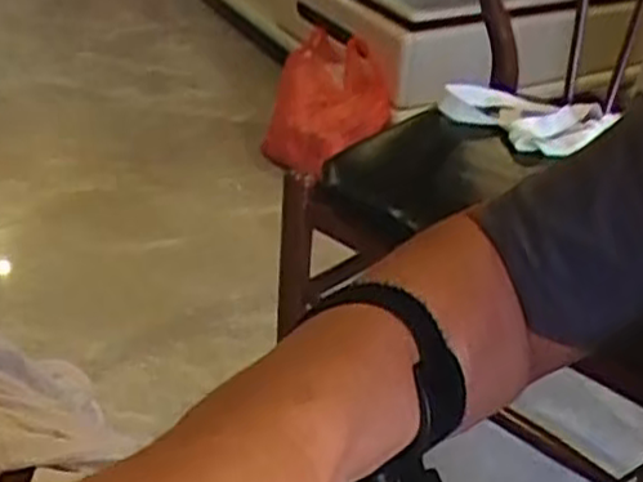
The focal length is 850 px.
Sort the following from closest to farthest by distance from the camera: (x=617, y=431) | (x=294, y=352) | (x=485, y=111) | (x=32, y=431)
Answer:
1. (x=294, y=352)
2. (x=32, y=431)
3. (x=485, y=111)
4. (x=617, y=431)

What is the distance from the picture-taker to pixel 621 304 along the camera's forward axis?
1.076ft

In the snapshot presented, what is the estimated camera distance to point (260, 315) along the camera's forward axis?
126.6 cm

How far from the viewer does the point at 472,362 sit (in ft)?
1.068

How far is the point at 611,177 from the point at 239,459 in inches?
7.30

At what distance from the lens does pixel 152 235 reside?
4.591 feet

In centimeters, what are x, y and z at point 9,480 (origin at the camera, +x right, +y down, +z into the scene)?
(-28.6, 21.9, 77.5)

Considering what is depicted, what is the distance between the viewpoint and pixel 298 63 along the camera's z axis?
56.29 inches

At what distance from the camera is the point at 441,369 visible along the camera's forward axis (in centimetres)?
30.8

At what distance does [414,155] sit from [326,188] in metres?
0.110

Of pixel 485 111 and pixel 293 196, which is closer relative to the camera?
pixel 293 196

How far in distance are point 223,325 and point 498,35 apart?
0.566 meters

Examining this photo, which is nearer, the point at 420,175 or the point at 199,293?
the point at 420,175

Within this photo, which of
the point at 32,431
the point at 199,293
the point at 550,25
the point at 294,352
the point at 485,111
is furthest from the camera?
the point at 550,25

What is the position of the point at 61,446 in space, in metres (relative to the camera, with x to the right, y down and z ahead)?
(-0.249, 0.197, 0.809)

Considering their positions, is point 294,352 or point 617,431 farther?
point 617,431

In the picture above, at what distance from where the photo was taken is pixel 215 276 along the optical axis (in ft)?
4.238

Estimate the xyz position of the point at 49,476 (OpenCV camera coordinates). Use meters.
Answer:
(-0.256, 0.222, 0.797)

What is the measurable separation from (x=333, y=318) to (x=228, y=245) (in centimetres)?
104.0

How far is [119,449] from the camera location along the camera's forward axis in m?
0.867

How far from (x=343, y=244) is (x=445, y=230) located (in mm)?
602

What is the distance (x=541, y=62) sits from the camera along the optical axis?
150.0cm

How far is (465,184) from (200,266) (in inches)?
20.25
